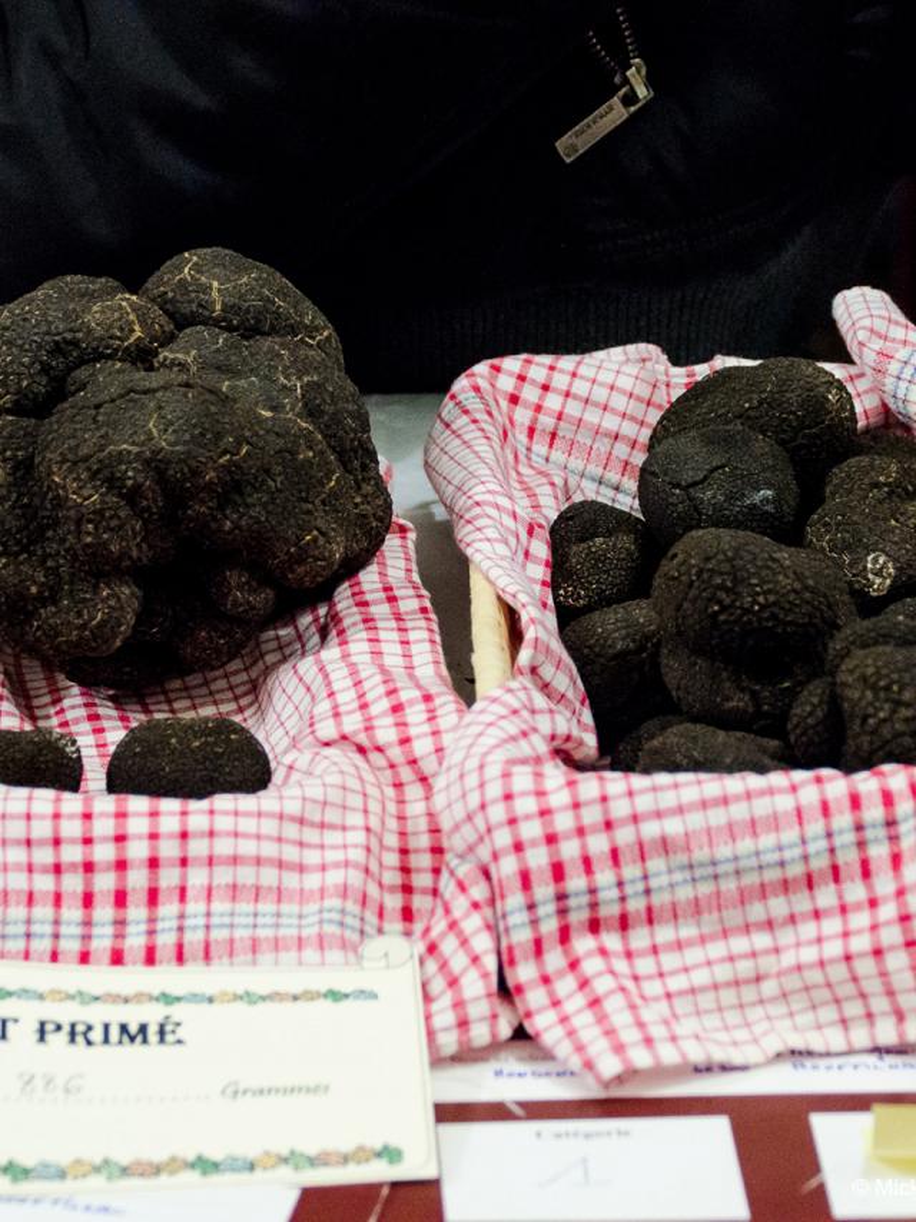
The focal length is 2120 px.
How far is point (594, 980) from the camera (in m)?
0.461
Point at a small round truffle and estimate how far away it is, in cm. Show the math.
Pixel: (773, 411)
Opposite edges: (674, 399), (855, 422)
Apparent size = sqrt((855 - 674)^2 + (422 - 399)^2) = 182 px
Real size ≈ 4.9 cm
Distance from the camera = focal length * real size / apparent size = 2120 * 4.9 / 182 = 57.1 cm
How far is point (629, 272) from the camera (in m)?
0.710
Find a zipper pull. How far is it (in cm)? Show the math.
Pixel: (607, 115)
Opposite edges: (561, 156), (646, 79)
Apparent size = sqrt((646 - 561)^2 + (156 - 79)^2) = 115 px
Real size ≈ 3.6 cm
Distance from the camera = focal length * real size / apparent size = 2120 * 3.6 / 115 = 66.4 cm
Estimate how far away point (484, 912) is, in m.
0.468
